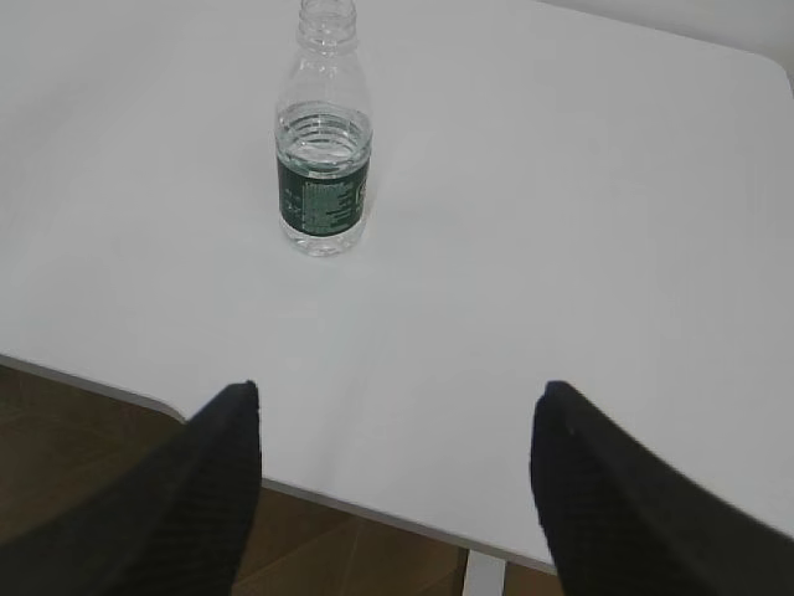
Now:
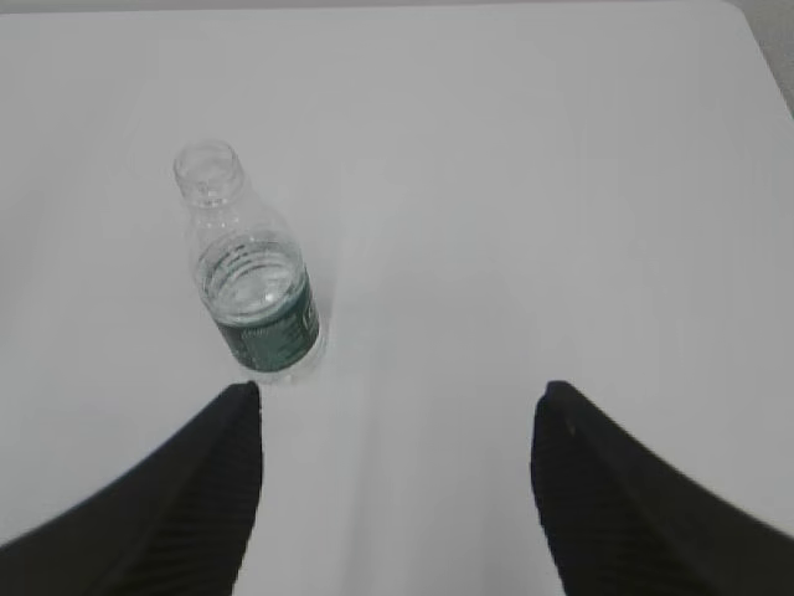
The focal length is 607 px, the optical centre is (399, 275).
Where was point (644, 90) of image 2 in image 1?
[688, 104]
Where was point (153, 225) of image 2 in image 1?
[221, 99]
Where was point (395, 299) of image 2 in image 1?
[430, 215]
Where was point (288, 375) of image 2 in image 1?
[325, 245]
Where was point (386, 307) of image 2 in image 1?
[420, 219]
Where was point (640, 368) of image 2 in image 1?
[637, 322]
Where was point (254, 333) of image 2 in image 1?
[315, 187]
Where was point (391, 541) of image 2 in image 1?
[387, 402]
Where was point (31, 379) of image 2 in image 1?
[85, 194]
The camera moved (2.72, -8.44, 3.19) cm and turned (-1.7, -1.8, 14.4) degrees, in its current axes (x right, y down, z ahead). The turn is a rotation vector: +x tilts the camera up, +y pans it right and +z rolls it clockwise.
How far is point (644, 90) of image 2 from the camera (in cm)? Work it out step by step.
Same point in image 1: (688, 104)
Lens distortion: small
Without the rotation = (688, 104) rotated by (1.7, 1.8, -14.4) degrees = (659, 11)
Shift in y = 11 − 90 = -79 px
Pixels from centre = 11 − 275 = -264 px
Depth = (focal length × move down − pixels from centre × move ahead) / shift = (607 × (-8.44) − (-264) × 3.19) / (-79) = (-5123.08 − (-842.16)) / (-79) = -4280.92 / (-79) = 54.2 cm
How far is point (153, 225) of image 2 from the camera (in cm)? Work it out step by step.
Same point in image 1: (221, 99)
Lens distortion: small
Without the rotation = (221, 99) rotated by (1.7, 1.8, -14.4) degrees = (200, 129)
Shift in y = 129 − 225 = -96 px
Pixels from centre = 129 − 275 = -146 px
Depth = (focal length × move down − pixels from centre × move ahead) / shift = (607 × (-8.44) − (-146) × 3.19) / (-96) = (-5123.08 − (-465.74)) / (-96) = -4657.34 / (-96) = 48.5 cm
